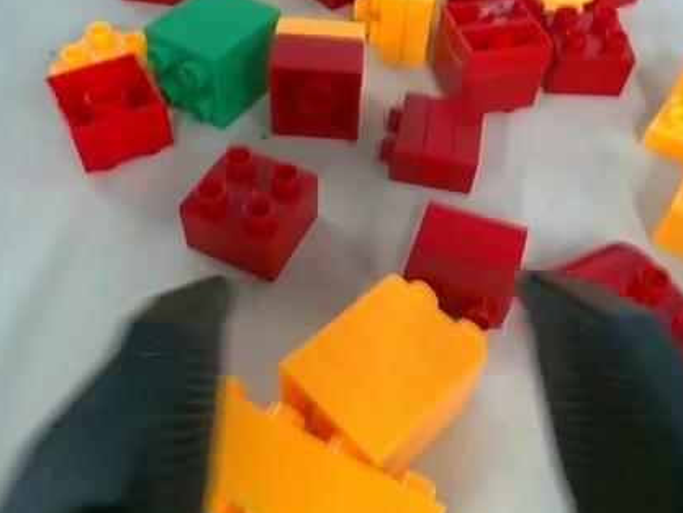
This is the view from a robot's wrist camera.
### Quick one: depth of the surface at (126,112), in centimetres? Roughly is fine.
19

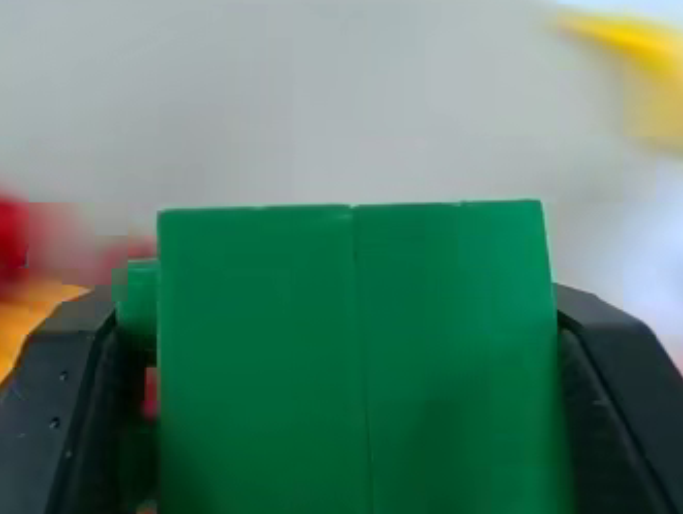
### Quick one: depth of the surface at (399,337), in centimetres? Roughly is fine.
8

